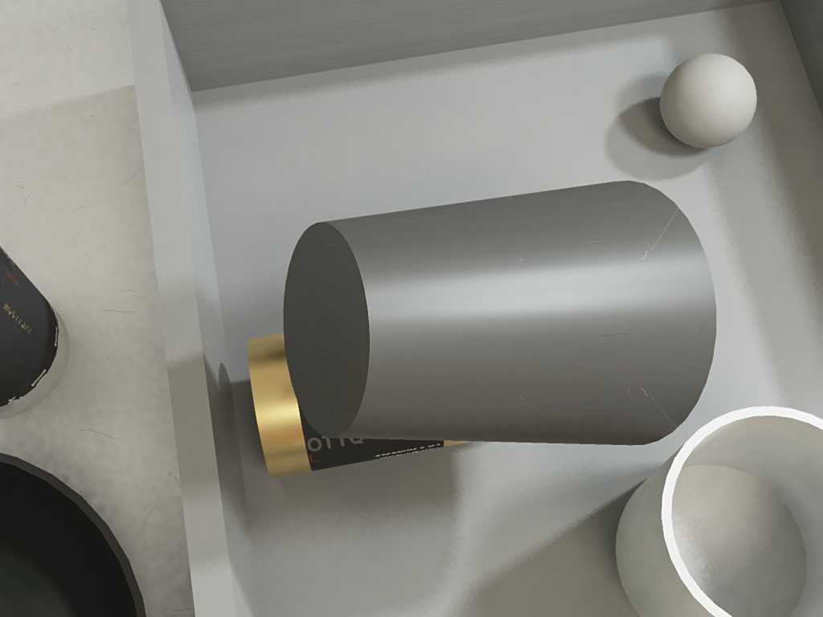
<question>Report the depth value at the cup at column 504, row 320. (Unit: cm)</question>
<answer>29.7 centimeters</answer>
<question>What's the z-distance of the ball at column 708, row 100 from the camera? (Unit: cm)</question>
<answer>44.2 centimeters</answer>
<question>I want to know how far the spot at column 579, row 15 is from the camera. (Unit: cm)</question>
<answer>48.4 centimeters</answer>
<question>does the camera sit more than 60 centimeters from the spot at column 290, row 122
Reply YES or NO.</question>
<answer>NO</answer>
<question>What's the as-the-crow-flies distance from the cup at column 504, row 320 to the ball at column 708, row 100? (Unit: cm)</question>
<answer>19.5 centimeters</answer>
